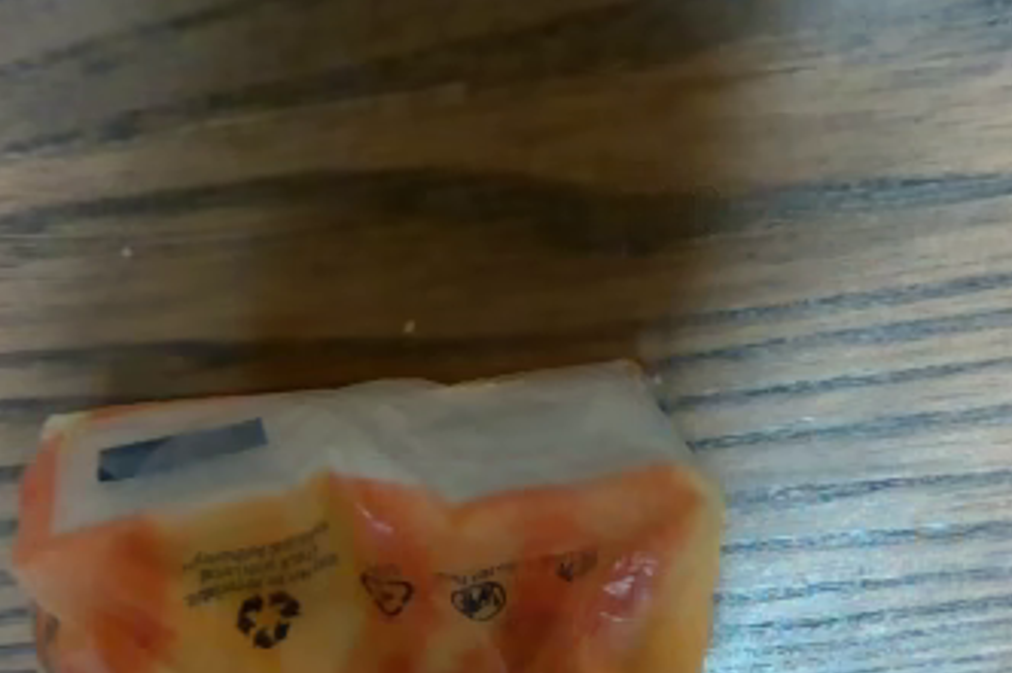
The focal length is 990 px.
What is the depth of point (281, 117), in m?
0.084
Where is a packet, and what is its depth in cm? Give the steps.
Location: (367, 570)
Edge pixels: (45, 668), (700, 663)
Size in pixels = √((700 − 45)² + (668 − 663)²) = 655 px
True size ≈ 5.6 cm
Distance from the camera = focal length × true size ÷ size in pixels = 990 × 5.6 ÷ 655 = 8.5 cm
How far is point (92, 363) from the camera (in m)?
0.093
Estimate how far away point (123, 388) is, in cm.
9.4
